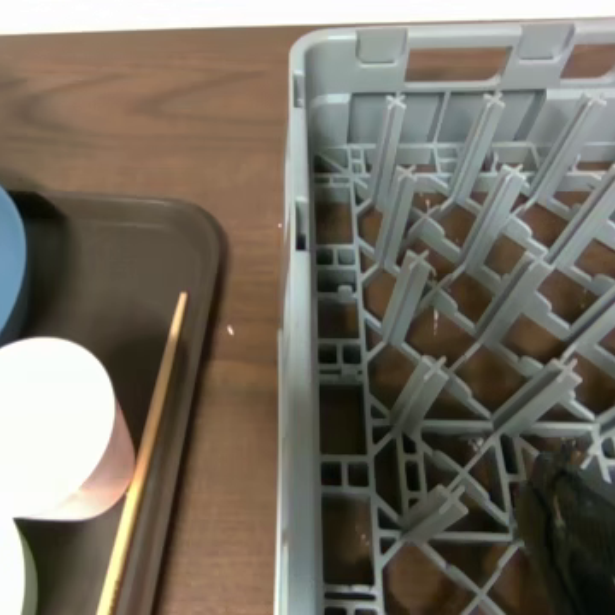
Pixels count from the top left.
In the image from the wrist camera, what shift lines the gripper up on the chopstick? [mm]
left by 62, down by 158

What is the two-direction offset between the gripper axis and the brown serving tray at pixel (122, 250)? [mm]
left by 83, down by 52

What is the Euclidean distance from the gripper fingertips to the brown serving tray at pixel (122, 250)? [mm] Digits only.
304

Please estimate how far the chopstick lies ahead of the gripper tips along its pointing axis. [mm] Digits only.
129

